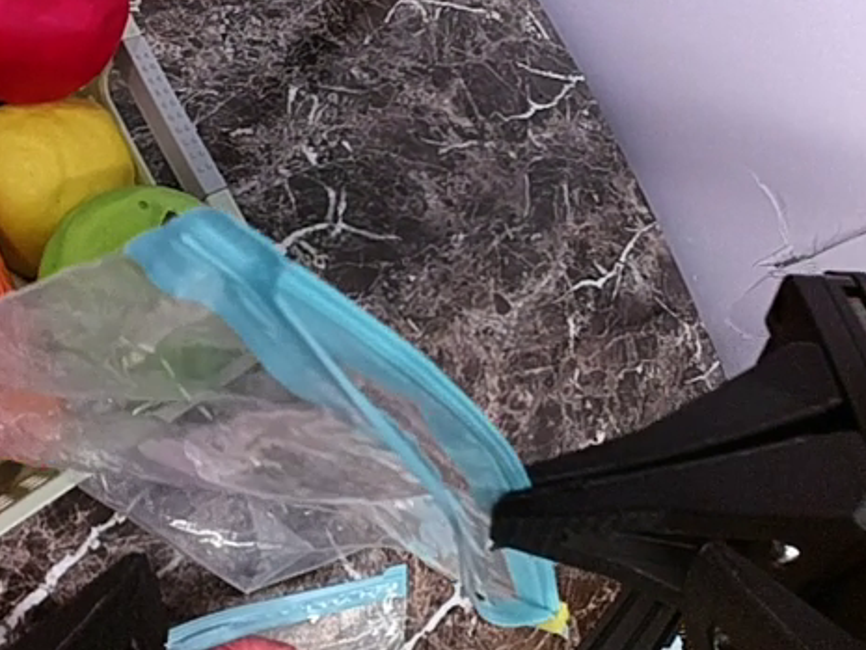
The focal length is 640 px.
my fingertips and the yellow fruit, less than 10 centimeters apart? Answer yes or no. No.
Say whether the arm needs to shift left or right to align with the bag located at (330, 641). Left.
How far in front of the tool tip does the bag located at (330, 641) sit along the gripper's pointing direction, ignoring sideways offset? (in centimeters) Approximately 9.9 centimeters.
